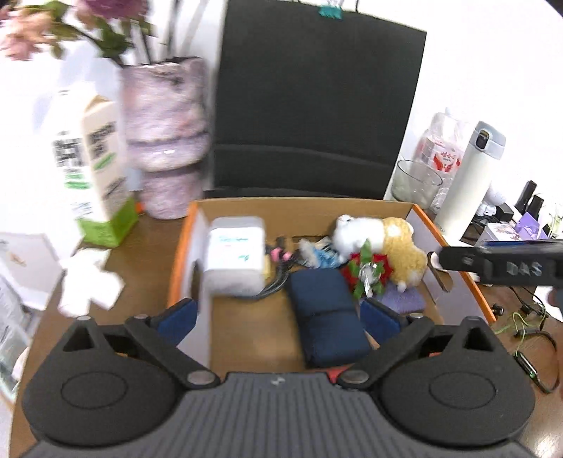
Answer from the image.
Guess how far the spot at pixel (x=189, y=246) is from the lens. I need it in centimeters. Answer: 26.2
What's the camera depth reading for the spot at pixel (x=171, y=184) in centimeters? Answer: 35.4
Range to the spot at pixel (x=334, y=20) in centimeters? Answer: 22.5
